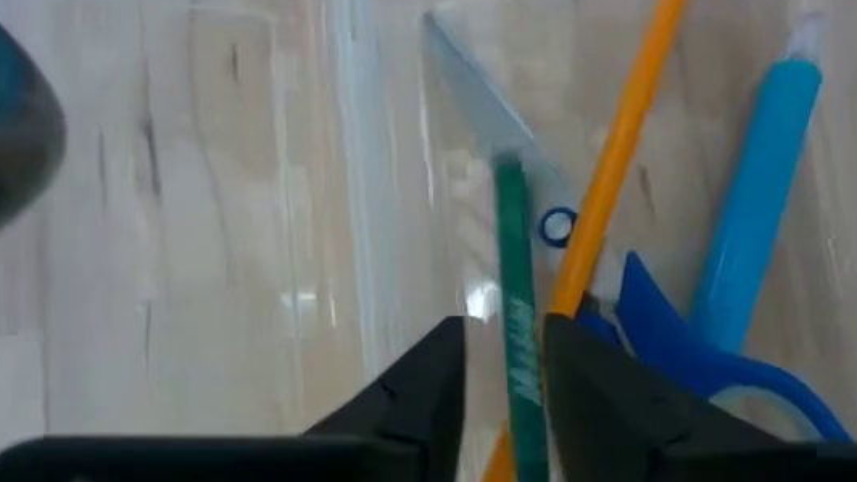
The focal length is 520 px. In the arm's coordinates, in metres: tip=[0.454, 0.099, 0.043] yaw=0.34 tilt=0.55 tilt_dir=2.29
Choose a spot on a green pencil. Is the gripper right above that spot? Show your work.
Green pencil: at (514, 326)
Where the gripper would land: (520, 339)
Error right in the image ≈ -0.002 m
Error up in the image ≈ 0.004 m
Image right, in the arm's axes = (cos(yaw), sin(yaw)) = (cos(0.34), sin(0.34)) = (0.943, 0.333)
Image up, in the arm's axes = (-sin(yaw), cos(yaw)) = (-0.333, 0.943)
Move = error right * image right + error up * image up = -0.002 * (0.943, 0.333) + 0.004 * (-0.333, 0.943) = (-0.003, 0.003) m
Goal = tip + move = (0.454, 0.099) + (-0.003, 0.003) = (0.451, 0.102) m
Length of the move = sqrt((-0.003)^2 + 0.003^2) = 0.004 m
Lined up (within 0.02 m)? 0.004 < 0.02, so yes
